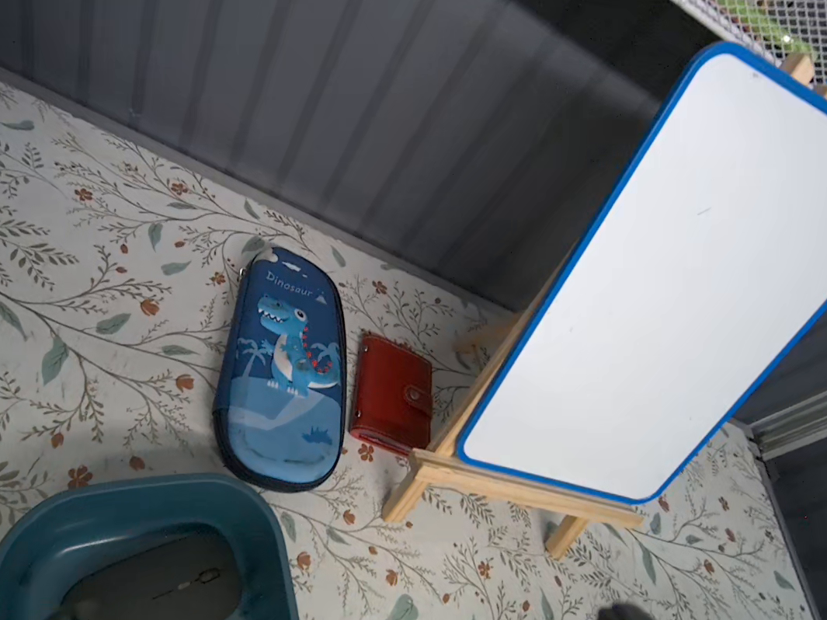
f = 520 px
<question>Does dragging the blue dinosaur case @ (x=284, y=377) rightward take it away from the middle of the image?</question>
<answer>no</answer>
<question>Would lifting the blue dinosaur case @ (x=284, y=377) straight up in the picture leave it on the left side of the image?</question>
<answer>yes</answer>
